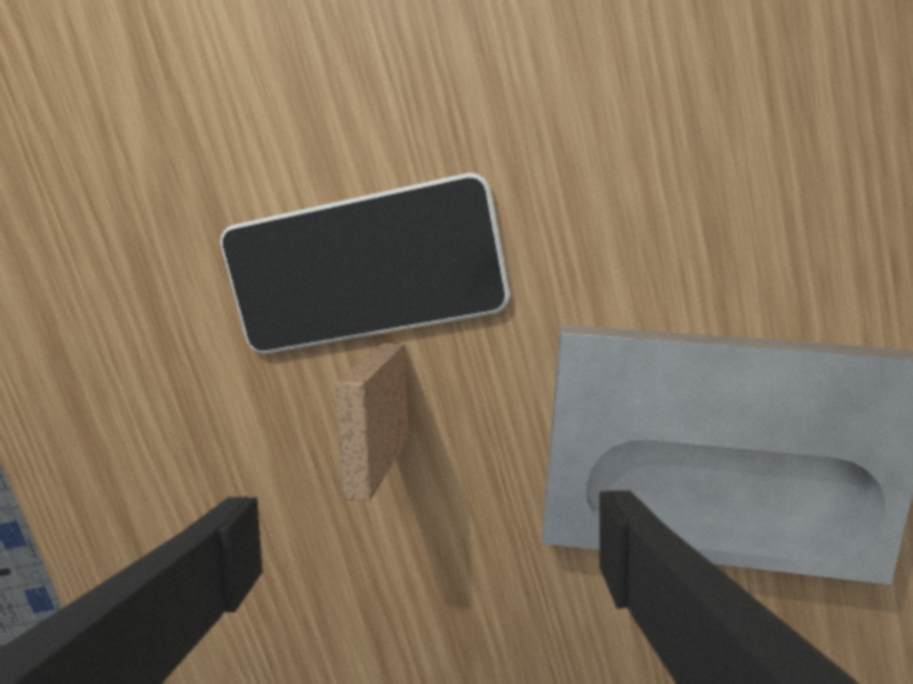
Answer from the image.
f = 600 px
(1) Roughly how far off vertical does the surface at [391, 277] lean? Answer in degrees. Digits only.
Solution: 90
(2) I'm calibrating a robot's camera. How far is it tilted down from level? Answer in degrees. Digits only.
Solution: 75
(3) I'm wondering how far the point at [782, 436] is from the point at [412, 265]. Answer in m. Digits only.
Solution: 0.20
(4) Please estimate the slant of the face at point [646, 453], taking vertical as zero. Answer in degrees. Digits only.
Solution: 90
